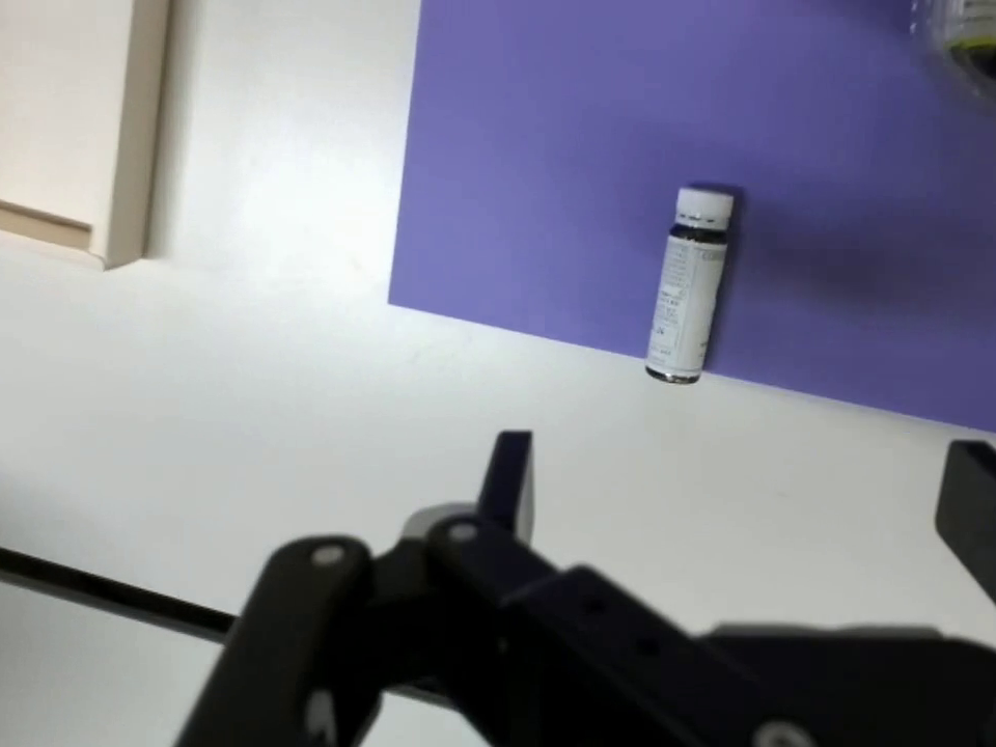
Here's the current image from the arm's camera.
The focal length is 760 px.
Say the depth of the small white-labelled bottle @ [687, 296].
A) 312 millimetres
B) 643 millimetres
A
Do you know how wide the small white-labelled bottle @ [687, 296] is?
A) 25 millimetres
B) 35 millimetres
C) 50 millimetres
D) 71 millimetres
A
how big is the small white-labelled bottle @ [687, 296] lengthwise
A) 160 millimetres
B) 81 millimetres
B
